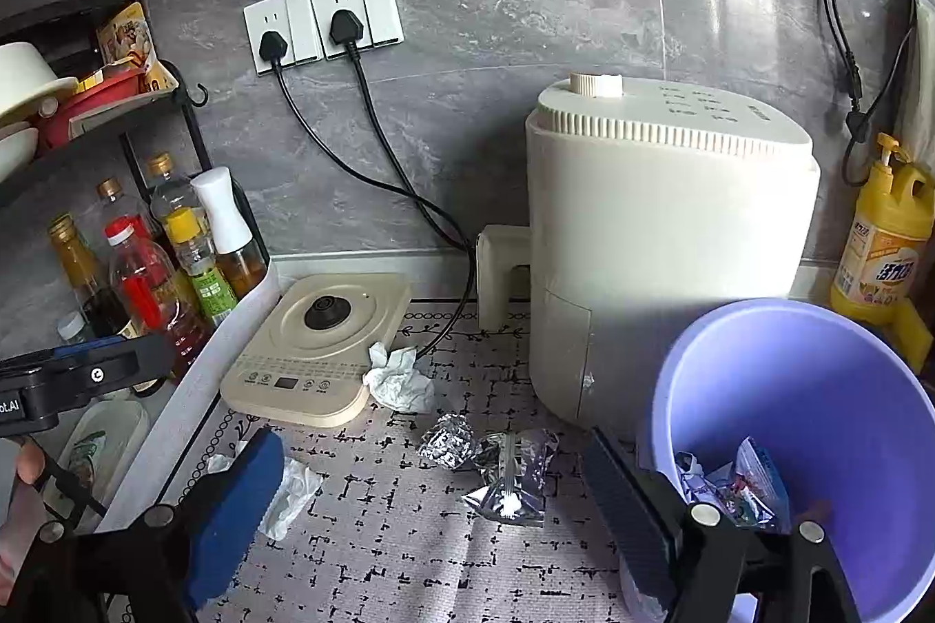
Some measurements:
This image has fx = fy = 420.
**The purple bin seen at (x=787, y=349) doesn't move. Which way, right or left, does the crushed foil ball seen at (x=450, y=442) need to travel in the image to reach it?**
Right.

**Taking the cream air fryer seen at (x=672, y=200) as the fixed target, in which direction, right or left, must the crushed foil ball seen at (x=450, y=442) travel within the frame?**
Right.

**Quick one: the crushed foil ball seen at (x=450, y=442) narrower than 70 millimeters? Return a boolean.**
True

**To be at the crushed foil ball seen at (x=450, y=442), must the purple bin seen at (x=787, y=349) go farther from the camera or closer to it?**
Farther.

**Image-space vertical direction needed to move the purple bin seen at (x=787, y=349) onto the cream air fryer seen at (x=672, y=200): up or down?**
Up.

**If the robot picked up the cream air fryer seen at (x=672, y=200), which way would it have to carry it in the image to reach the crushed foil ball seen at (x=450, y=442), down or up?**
Down.

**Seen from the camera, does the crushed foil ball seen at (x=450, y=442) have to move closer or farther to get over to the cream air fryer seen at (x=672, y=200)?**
Closer.

